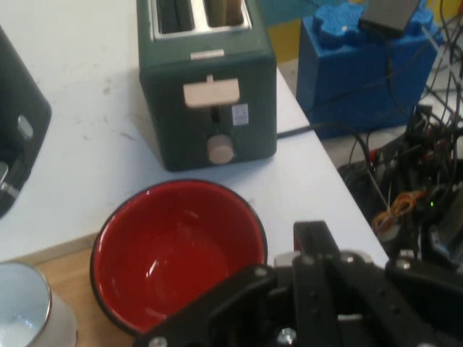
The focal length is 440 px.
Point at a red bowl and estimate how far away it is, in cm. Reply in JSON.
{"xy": [178, 249], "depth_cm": 44.3}
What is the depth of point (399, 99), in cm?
117.3
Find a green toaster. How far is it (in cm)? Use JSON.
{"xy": [210, 94], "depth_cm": 38.7}
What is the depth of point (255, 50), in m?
0.399
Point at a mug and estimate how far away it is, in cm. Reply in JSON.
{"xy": [24, 311], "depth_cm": 40.8}
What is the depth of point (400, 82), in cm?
112.1
